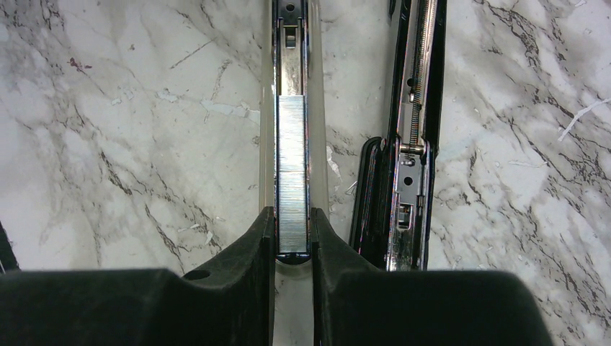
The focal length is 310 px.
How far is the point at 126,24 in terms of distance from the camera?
0.183m

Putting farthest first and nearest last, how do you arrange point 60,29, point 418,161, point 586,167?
1. point 60,29
2. point 586,167
3. point 418,161

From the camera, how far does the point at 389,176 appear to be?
0.138m

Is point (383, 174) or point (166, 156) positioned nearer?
point (383, 174)

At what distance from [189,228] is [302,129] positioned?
83 mm

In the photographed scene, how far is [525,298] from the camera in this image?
0.033m

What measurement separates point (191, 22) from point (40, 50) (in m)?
0.091

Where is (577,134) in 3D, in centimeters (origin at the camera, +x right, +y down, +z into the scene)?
(14.5, -2.2, 16.6)

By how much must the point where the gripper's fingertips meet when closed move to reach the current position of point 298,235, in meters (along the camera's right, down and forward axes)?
(0.001, 0.007, -0.014)

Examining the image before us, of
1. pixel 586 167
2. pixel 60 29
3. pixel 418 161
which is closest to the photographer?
pixel 418 161

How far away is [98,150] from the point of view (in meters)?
0.174

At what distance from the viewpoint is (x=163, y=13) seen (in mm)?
183

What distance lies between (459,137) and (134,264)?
0.188 meters

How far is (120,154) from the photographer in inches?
6.83

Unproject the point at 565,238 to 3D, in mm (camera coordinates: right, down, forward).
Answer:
(134, 33, 160)

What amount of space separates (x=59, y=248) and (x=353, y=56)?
193 mm

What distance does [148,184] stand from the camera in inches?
6.73

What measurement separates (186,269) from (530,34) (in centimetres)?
23.0

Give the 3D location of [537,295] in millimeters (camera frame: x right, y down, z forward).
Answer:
(117, 61, 157)

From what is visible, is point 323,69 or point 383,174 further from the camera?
point 323,69

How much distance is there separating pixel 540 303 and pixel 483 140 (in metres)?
0.087

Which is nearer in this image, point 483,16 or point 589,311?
point 589,311

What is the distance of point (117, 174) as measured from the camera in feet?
0.565

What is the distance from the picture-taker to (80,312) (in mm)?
31

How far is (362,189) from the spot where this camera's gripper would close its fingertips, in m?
0.036

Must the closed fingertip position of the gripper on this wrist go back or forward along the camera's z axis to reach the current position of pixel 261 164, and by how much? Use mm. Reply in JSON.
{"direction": "forward", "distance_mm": 20}

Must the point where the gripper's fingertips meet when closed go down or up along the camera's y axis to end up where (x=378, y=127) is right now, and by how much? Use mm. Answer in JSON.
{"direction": "up", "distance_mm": 44}
